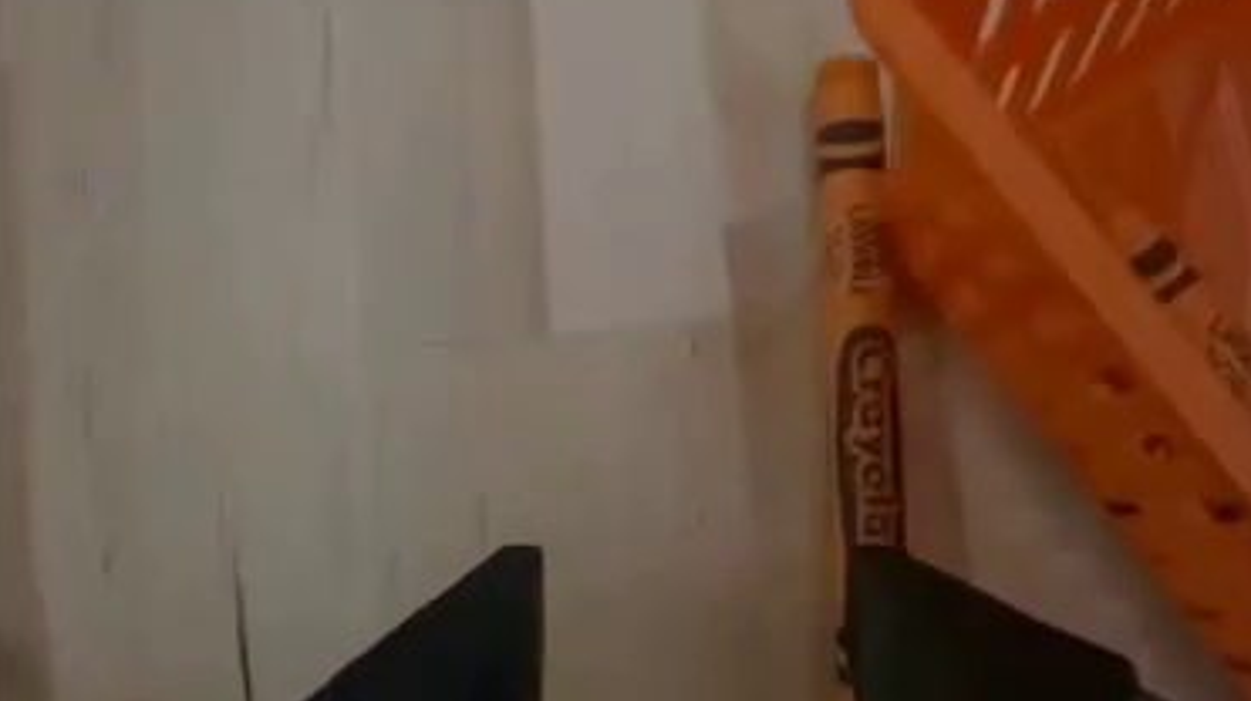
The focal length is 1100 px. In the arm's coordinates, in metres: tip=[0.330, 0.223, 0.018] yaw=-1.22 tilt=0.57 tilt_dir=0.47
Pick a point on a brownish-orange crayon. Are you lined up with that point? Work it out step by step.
Brownish-orange crayon: pixel (868, 520)
Where the gripper would land: (717, 606)
Offset right in the image: about 0.018 m
Offset up in the image: about 0.009 m
Image right, in the arm's axes = (cos(yaw), sin(yaw)) = (cos(-1.22), sin(-1.22)) = (0.344, -0.939)
Image up, in the arm's axes = (-sin(yaw), cos(yaw)) = (0.939, 0.344)
Move = offset right * image right + offset up * image up = 0.018 * (0.344, -0.939) + 0.009 * (0.939, 0.344) = (0.015, -0.014) m
Target = tip + move = (0.330, 0.223) + (0.015, -0.014) = (0.345, 0.209) m
Length of the move = sqrt(0.015^2 + (-0.014)^2) = 0.021 m
Lined up (within 0.02 m)? 0.021 >= 0.02, so no
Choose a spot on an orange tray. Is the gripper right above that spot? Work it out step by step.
Orange tray: pixel (1242, 5)
Where the gripper would land: (717, 606)
Offset right in the image: about 0.069 m
Offset up in the image: about 0.076 m
Image right, in the arm's axes = (cos(yaw), sin(yaw)) = (cos(-1.22), sin(-1.22)) = (0.344, -0.939)
Image up, in the arm's axes = (-sin(yaw), cos(yaw)) = (0.939, 0.344)
Move = offset right * image right + offset up * image up = 0.069 * (0.344, -0.939) + 0.076 * (0.939, 0.344) = (0.095, -0.039) m
Target = tip + move = (0.330, 0.223) + (0.095, -0.039) = (0.425, 0.184) m
Length of the move = sqrt(0.095^2 + (-0.039)^2) = 0.103 m
Lined up (within 0.02 m)? 0.103 >= 0.02, so no
